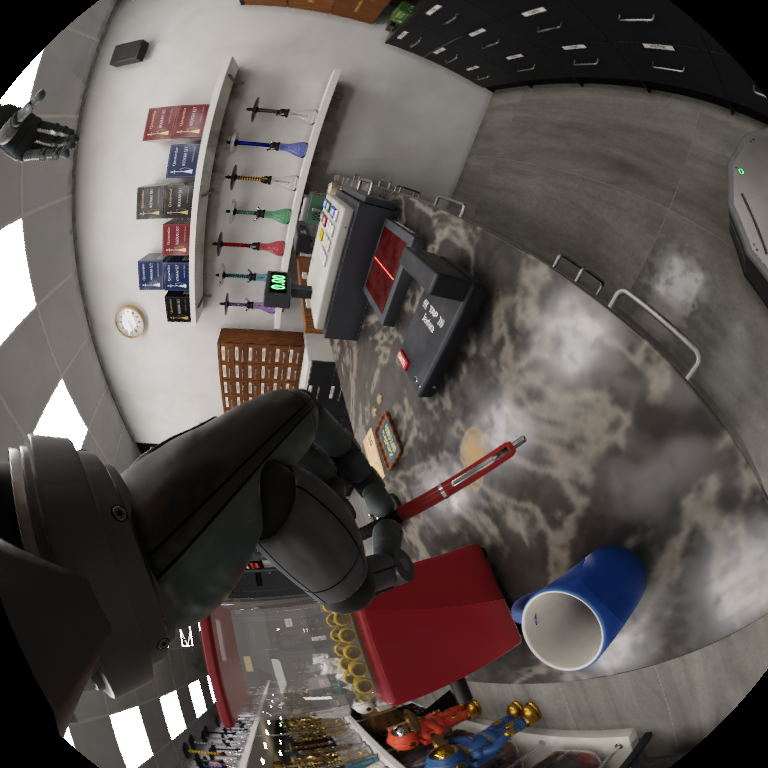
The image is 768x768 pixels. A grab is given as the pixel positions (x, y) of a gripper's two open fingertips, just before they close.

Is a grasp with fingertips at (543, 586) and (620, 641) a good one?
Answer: Yes

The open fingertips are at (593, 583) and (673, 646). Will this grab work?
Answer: No

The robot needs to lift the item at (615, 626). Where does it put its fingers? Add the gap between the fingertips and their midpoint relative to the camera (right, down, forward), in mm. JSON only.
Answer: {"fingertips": [[546, 579], [615, 646]], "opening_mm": 90, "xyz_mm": [153, 178, 135]}

